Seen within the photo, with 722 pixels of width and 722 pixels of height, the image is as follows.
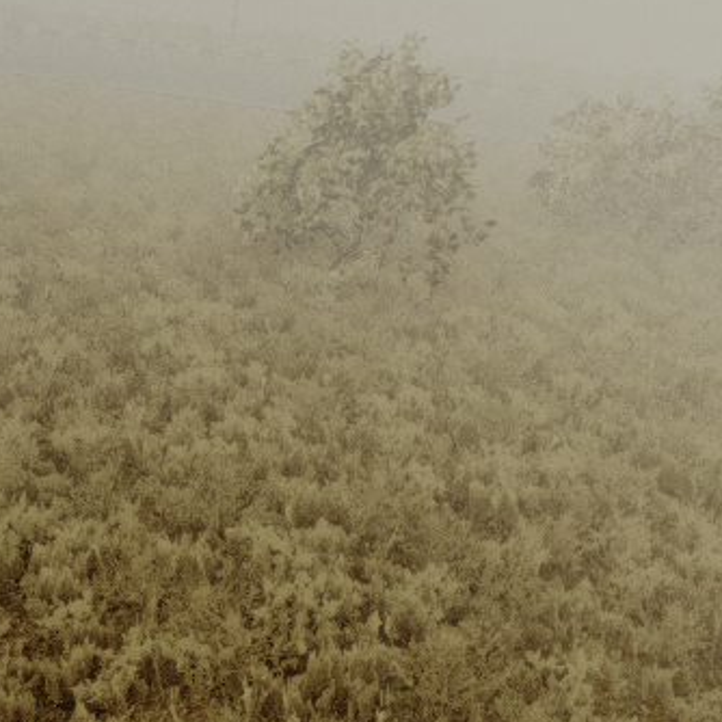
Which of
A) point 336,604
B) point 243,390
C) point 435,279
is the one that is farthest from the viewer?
point 435,279

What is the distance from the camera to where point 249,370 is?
27.2 ft

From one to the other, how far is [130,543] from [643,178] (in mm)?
12610

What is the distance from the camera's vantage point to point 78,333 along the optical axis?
8.11 meters

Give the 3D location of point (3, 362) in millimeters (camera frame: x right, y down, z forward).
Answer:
(-4039, -8, 7636)

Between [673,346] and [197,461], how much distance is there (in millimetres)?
6847

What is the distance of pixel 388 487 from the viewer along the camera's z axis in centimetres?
650

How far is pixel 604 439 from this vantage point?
7944 mm

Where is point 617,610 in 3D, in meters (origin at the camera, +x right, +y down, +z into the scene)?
(2.05, 1.96, 6.21)

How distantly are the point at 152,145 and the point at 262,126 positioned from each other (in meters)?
4.07

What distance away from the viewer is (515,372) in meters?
8.72

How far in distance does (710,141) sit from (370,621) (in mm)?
12690

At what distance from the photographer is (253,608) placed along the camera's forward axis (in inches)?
212

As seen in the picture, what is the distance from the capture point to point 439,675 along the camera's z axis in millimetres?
5204

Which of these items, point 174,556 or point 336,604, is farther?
point 174,556

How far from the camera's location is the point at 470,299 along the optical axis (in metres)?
10.3

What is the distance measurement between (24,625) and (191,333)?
3.50 metres

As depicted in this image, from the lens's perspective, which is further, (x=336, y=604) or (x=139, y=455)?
(x=139, y=455)

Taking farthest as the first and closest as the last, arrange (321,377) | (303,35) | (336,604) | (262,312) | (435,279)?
(303,35)
(435,279)
(262,312)
(321,377)
(336,604)

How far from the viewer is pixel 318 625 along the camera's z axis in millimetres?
5554

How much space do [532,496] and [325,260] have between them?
555 centimetres

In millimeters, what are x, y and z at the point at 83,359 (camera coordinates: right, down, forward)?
(-3386, -40, 8302)

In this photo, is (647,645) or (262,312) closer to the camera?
(647,645)
